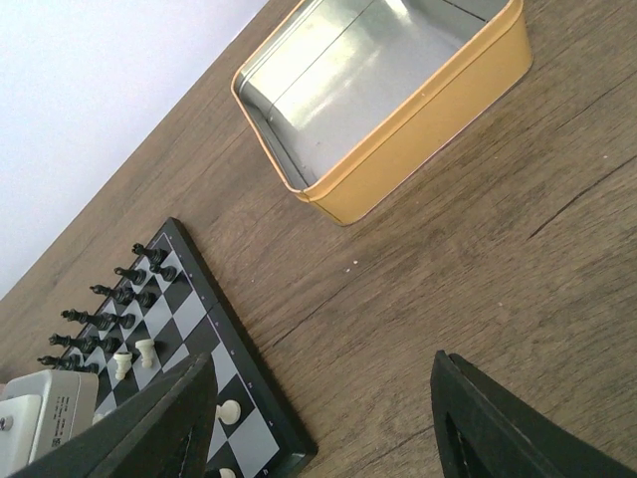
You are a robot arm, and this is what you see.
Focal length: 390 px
The distance from the camera to the point at (339,399) is 25.1 centimeters.
In this image, the depth of the point at (344,247) is roughly 29.2 centimeters.
The distance of the point at (344,247) from the point at (503,408) is about 23.0 centimeters.
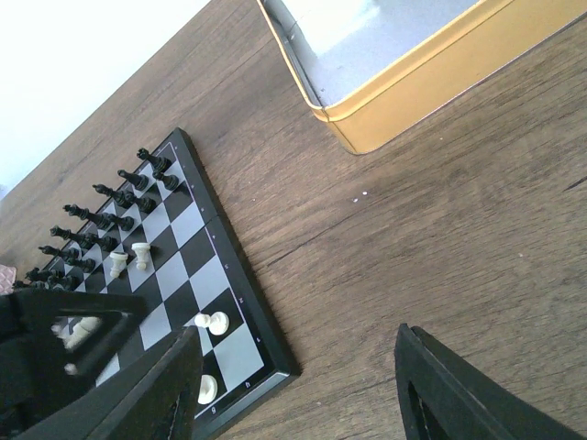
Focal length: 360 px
The distance from the camera to the point at (277,16) is 33.2 centimeters.
In this image, the depth of the point at (483,383) is roughly 6.3 centimeters.
The distance of the point at (319,306) from the point at (28,232) is about 51.4 centimeters.
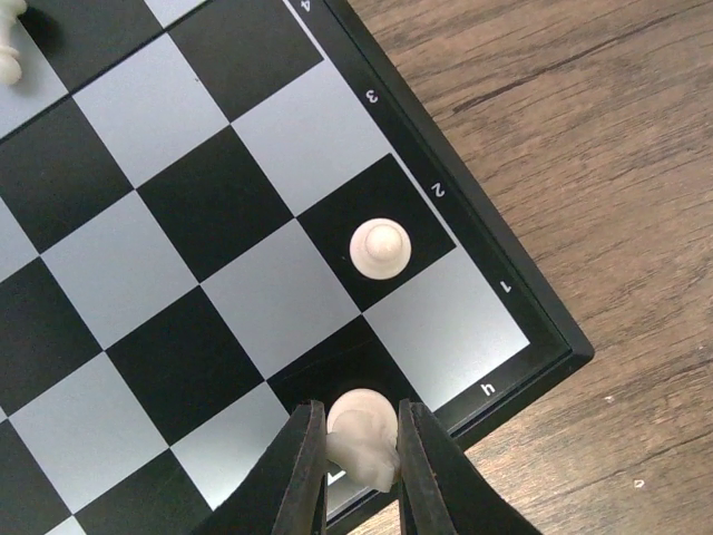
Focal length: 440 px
The distance from the camera to the point at (373,187) is 11.9 centimeters.
In this image, the depth of the point at (391,232) is roughly 11.2 centimeters.
The distance of the point at (495,17) from the point at (32,404) is about 17.7 centimeters.
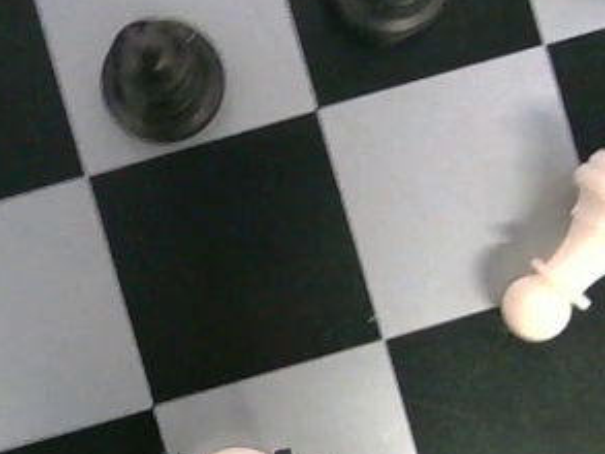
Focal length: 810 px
The distance from the camera to the point at (48,341) is 10.5 centimeters.
In this image, the depth of the point at (207,195) is roughly 10.6 centimeters.
The distance of the point at (48,341) from the point at (362,430) is about 4.3 centimeters.
